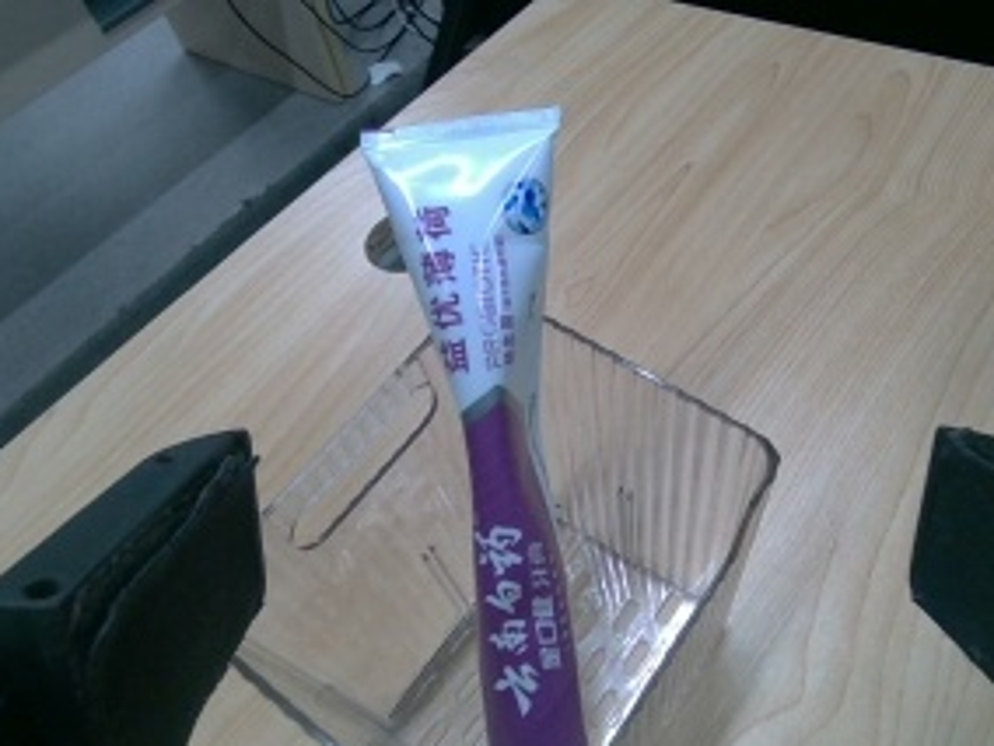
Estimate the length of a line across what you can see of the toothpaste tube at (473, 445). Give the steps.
Real size ≈ 15.8 cm
Endpoints: (459, 120), (487, 740)
Size in the image = sqrt((487 - 459)^2 + (740 - 120)^2) = 621 px
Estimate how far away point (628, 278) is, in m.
0.352
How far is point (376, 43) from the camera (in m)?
1.644
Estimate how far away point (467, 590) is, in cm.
26.0
